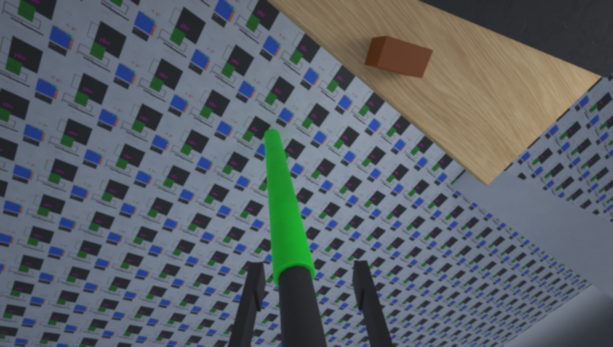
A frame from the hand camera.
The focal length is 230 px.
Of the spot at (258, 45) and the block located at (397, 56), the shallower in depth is the block located at (397, 56).
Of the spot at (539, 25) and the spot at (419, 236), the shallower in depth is the spot at (539, 25).
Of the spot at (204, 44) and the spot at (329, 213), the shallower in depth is the spot at (204, 44).
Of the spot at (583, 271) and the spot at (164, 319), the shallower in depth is the spot at (583, 271).
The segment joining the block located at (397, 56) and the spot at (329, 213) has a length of 140.7 cm.
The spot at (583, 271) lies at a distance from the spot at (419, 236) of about 94.7 cm.
